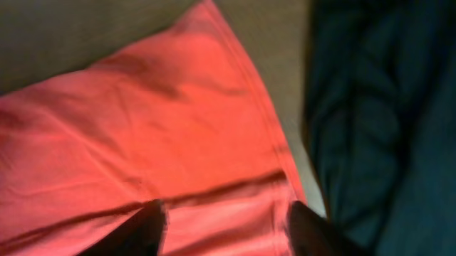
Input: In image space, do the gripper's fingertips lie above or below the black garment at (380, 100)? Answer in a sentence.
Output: The gripper's fingertips appear below the black garment at (380, 100) in the picture.
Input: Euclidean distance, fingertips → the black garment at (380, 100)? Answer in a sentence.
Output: The Euclidean distance from the gripper fingertips to the black garment at (380, 100) is 188mm.
